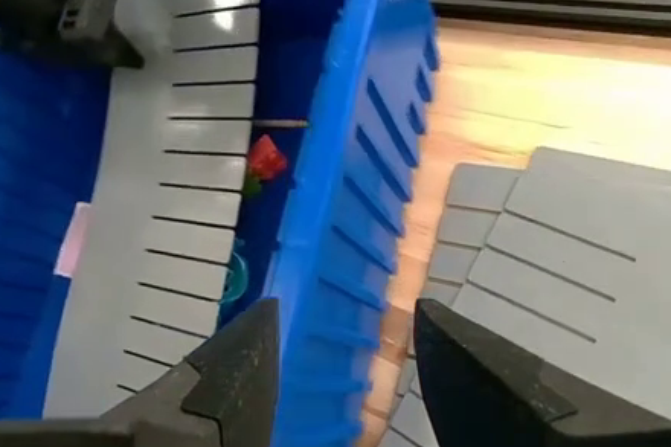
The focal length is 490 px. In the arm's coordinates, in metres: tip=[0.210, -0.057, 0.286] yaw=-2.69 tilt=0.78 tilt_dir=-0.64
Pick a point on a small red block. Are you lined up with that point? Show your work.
Small red block: pixel (267, 157)
Where the gripper would land, going straight down: (478, 370)
Error right in the image ≈ -0.153 m
Error up in the image ≈ 0.179 m
Image right, in the arm's axes = (cos(yaw), sin(yaw)) = (cos(-2.69), sin(-2.69)) = (-0.900, -0.436)
Image up, in the arm's axes = (-sin(yaw), cos(yaw)) = (0.436, -0.900)
Move = error right × image right + error up × image up = -0.153 × (-0.900, -0.436) + 0.179 × (0.436, -0.900) = (0.216, -0.094) m
Target = tip + move = (0.210, -0.057) + (0.216, -0.094) = (0.426, -0.151) m
Distance to move = √(0.216² + (-0.094)²) = 0.236 m
Lined up (within 0.02 m)? 0.236 ≥ 0.02, so no
